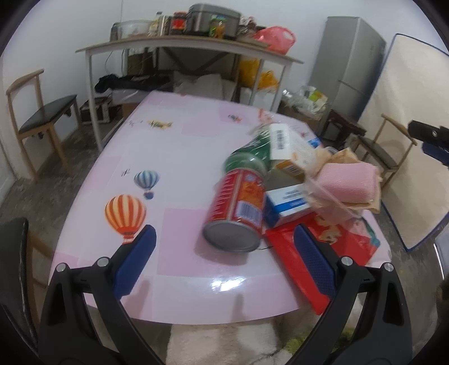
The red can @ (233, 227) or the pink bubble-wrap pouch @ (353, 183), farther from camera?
The pink bubble-wrap pouch is the farther one.

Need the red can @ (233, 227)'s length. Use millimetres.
Approximately 100 millimetres.

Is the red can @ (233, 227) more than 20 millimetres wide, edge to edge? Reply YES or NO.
YES

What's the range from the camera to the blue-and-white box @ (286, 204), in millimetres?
222 millimetres, roughly.

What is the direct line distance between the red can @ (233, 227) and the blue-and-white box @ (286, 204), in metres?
I'd say 0.100 metres.

